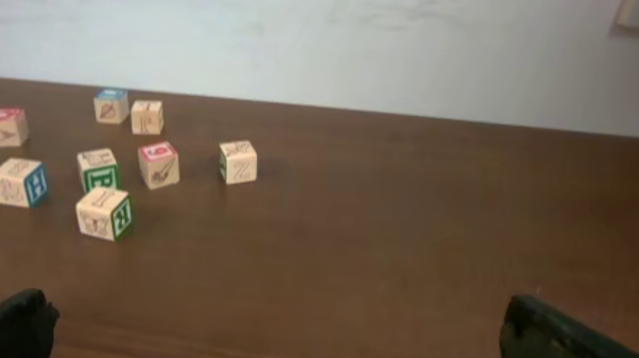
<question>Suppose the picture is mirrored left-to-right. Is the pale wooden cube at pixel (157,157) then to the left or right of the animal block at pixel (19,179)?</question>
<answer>Left</answer>
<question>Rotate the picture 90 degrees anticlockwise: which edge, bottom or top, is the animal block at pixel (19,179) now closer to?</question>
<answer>Bottom</answer>
